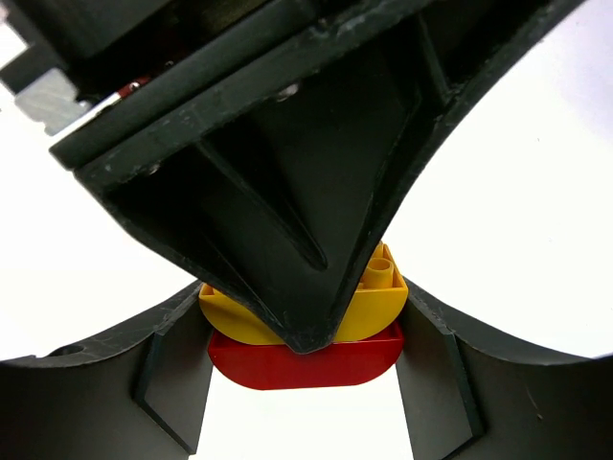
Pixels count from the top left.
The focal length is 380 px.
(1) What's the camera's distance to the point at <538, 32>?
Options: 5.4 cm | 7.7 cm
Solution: 5.4 cm
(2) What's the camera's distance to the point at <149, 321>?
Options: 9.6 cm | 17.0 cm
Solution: 9.6 cm
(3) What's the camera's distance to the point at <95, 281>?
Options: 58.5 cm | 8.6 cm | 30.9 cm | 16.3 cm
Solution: 30.9 cm
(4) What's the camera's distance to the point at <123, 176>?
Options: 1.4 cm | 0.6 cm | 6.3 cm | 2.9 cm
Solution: 6.3 cm
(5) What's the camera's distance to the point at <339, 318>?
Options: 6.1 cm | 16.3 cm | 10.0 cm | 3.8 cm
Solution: 10.0 cm
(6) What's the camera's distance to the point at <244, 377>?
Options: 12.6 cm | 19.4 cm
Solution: 12.6 cm
